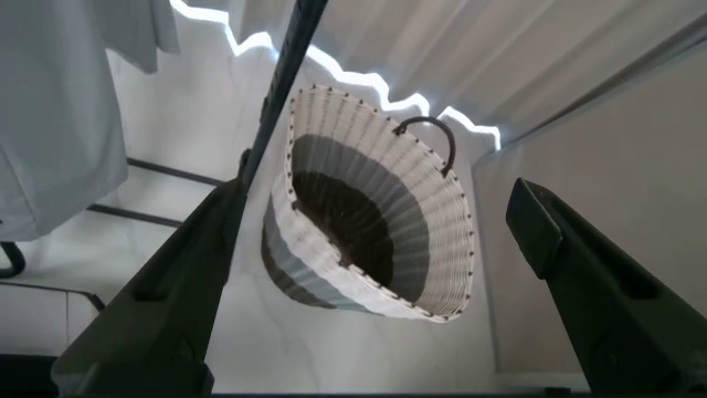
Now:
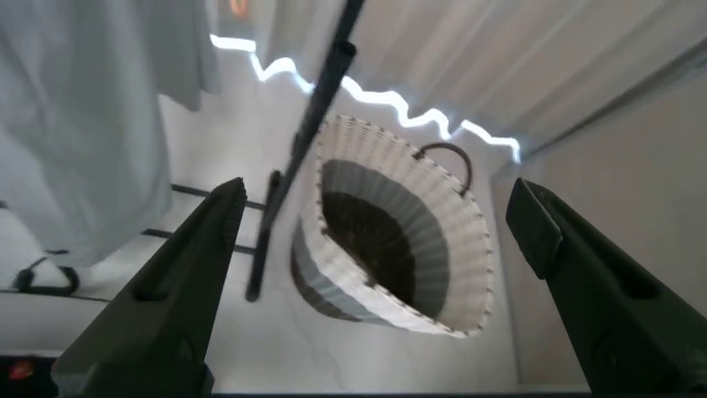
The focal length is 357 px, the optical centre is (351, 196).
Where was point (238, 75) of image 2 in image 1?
[208, 48]
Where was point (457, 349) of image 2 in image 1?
[434, 337]
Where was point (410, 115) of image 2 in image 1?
[391, 99]
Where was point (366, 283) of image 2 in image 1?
[339, 263]
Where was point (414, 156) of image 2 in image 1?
[395, 131]
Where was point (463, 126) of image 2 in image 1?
[446, 113]
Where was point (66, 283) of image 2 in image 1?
[8, 264]
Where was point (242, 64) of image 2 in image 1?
[213, 36]
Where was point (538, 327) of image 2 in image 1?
[516, 316]
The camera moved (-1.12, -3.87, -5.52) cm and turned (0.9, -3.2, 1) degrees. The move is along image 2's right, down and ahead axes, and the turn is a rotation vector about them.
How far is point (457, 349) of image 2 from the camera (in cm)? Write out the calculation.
Match in image 1: (434, 337)
Lens distortion: small
Without the rotation = (434, 337) rotated by (-0.9, 3.2, -1) degrees = (458, 344)
Disparity in y = 344 - 349 = -5 px, too small to triangulate
Estimated depth: about 119.1 cm
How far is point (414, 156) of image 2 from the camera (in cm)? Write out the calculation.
Match in image 1: (395, 131)
Lens distortion: small
Without the rotation = (395, 131) rotated by (-0.9, 3.2, -1) degrees = (414, 135)
Disparity in y = 135 - 156 = -21 px
Pixels from centre = 135 - 196 = -61 px
Depth = (focal length * move down - pixels from centre * move ahead) / disparity = (357 * (-3.87) - (-61) * (-5.52)) / (-21) = (-1381.59 - 336.72) / (-21) = -1718.31 / (-21) = 81.8 cm
